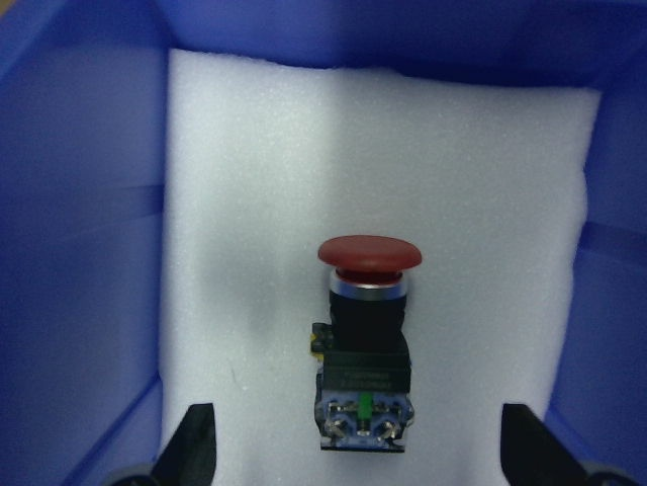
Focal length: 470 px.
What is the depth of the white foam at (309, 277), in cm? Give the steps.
Actual size ≈ 17.1 cm
Endpoints: (163, 264), (568, 302)
Size in the image = √((568 − 163)² + (302 − 264)²) = 407 px
Depth = focal length × actual size ÷ size in the image = 470 × 17.1 ÷ 407 = 19.7 cm
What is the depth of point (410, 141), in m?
0.19
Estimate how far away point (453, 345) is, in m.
0.20
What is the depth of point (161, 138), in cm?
18.5
